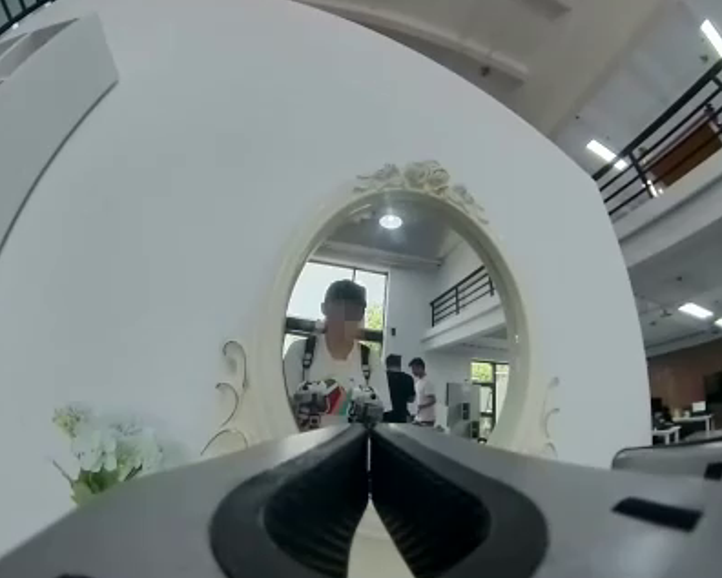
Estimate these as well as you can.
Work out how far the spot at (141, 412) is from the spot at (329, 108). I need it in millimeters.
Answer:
around 772 millimeters
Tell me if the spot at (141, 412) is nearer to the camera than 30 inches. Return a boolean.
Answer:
true
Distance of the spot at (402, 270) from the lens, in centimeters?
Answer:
around 53.2 centimeters
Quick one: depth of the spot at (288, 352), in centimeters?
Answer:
around 42.0 centimeters
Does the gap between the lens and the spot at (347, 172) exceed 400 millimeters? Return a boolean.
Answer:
true
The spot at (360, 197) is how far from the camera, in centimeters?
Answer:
around 52.2 centimeters
